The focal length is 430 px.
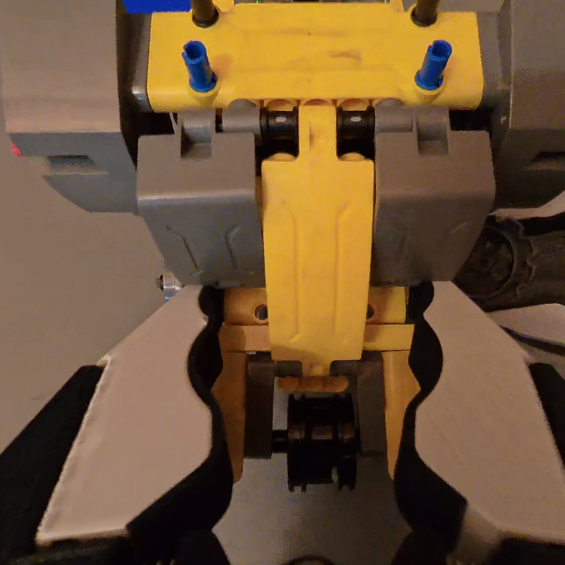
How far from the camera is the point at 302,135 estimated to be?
0.298 feet

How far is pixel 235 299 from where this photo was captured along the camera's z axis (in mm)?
123

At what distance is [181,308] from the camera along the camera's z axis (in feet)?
0.367

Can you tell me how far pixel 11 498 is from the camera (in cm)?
6.7

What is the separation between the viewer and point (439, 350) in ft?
0.303

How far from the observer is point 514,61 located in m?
0.088

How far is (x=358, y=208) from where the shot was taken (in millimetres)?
92

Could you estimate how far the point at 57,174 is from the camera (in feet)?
0.339
